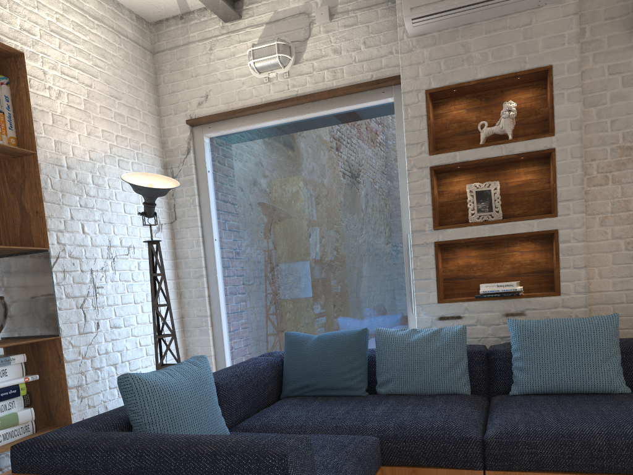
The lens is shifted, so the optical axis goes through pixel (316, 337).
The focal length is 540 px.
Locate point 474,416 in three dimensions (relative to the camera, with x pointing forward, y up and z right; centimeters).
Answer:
(251, -37, 74)

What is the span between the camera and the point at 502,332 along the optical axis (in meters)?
3.17

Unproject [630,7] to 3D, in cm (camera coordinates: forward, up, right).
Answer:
(291, 179, 170)

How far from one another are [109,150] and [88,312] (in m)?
1.07

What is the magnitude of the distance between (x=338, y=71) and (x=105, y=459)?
2.90 m

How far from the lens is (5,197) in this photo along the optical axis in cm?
248

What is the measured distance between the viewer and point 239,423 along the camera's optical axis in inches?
107

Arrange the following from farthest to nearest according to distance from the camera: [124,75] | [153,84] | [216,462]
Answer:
1. [153,84]
2. [124,75]
3. [216,462]

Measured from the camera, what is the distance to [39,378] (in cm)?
255

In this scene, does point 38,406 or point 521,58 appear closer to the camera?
point 38,406

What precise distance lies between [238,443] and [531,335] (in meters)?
1.82

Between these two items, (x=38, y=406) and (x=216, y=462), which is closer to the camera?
(x=216, y=462)

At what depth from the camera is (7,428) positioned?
7.48 feet

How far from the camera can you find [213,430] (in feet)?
7.34

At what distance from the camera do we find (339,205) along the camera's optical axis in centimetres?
369

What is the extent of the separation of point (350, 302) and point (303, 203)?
768 mm

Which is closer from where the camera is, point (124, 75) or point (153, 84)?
point (124, 75)

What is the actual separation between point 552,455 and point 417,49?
2.40 meters

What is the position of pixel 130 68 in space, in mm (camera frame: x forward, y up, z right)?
(3668, 1835, -1269)

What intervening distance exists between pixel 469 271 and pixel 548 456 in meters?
1.50

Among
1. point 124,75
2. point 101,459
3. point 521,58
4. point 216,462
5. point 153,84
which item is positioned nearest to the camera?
point 216,462

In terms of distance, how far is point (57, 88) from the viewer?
306 centimetres

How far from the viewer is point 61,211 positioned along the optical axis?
3.05 m
